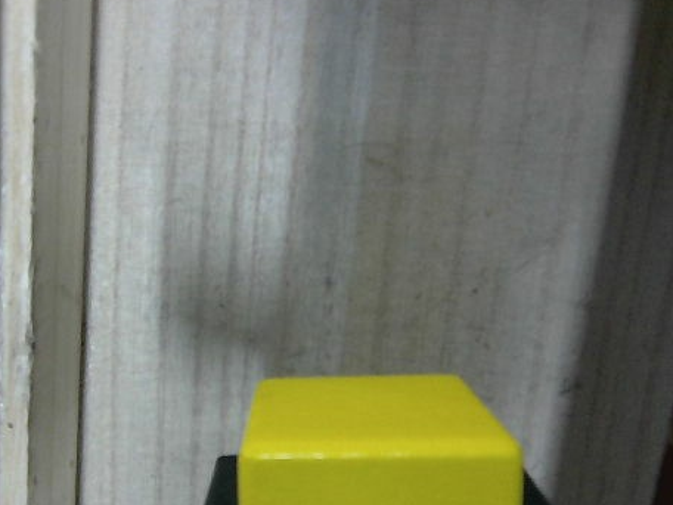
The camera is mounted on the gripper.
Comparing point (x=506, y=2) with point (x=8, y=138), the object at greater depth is point (x=506, y=2).
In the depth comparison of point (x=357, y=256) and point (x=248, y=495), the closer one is point (x=248, y=495).
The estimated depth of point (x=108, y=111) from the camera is nineteen centimetres.
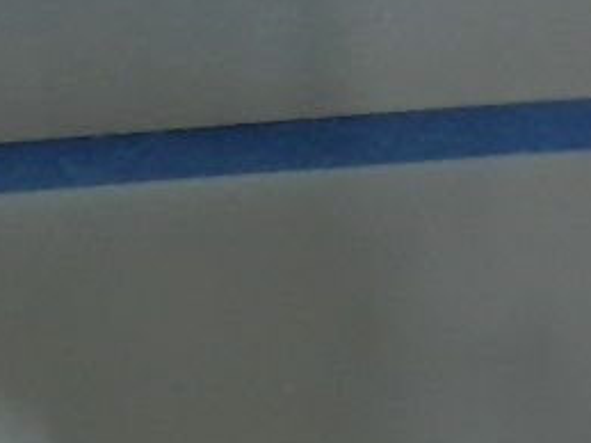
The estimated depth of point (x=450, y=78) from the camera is twenty-two centimetres.
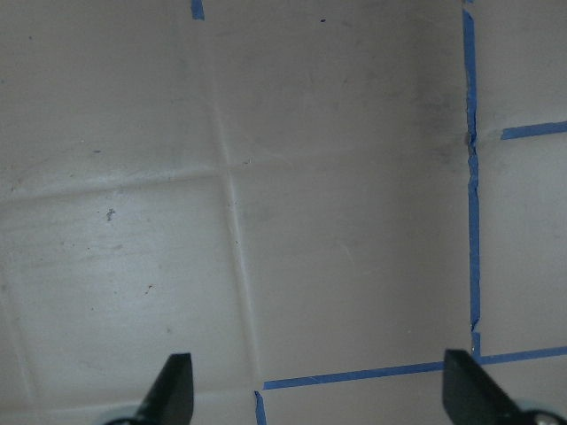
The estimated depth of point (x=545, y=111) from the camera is thirty-nine centimetres.
